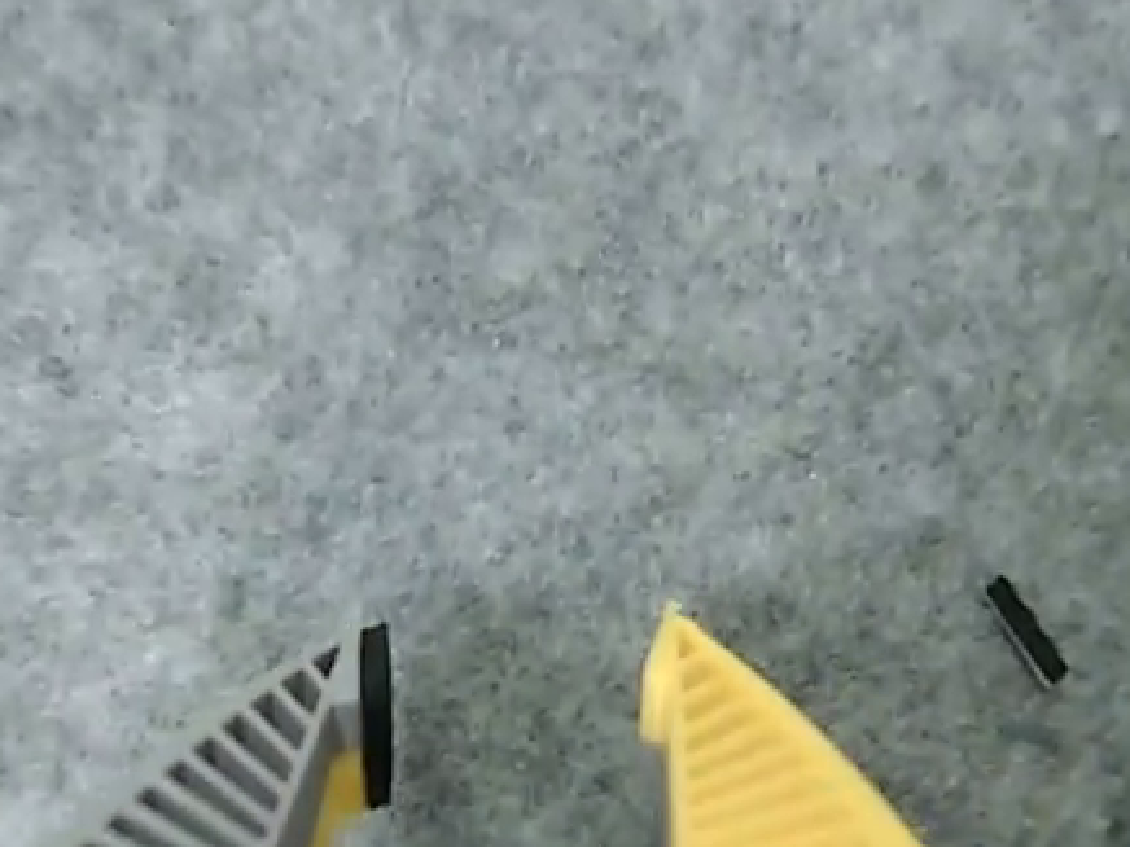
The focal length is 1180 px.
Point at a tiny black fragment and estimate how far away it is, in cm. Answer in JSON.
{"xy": [1027, 633], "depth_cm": 13.3}
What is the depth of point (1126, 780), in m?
0.134
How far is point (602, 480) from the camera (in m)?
0.136
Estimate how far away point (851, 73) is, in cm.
13.4
